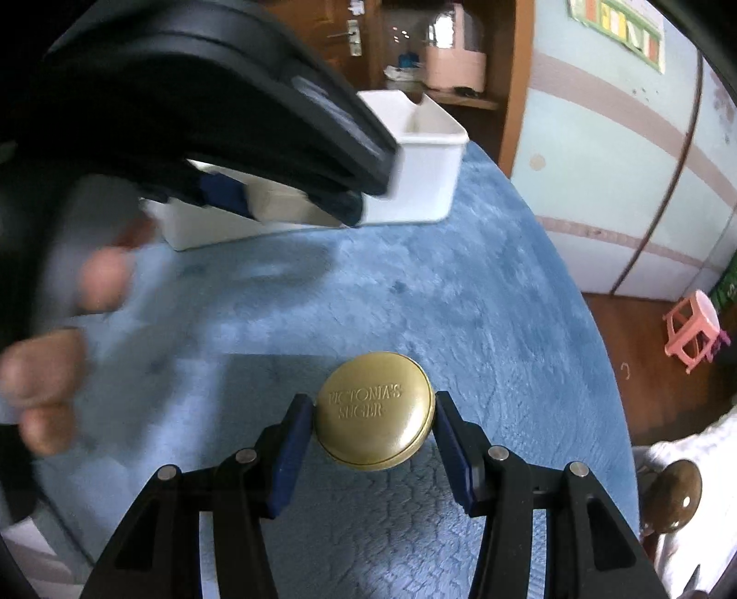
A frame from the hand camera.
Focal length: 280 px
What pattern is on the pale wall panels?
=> Stripes
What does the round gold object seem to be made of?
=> Gold-coloured metal
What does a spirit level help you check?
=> It helps you check whether a surface is perfectly horizontal or vertical.
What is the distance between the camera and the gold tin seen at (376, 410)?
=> Roughly 100 mm.
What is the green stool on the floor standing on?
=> The stool is pink, not green, and it stands on a brown floor.
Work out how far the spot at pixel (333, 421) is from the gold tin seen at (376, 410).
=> Roughly 18 mm.
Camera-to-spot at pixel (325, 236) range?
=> Roughly 233 mm.
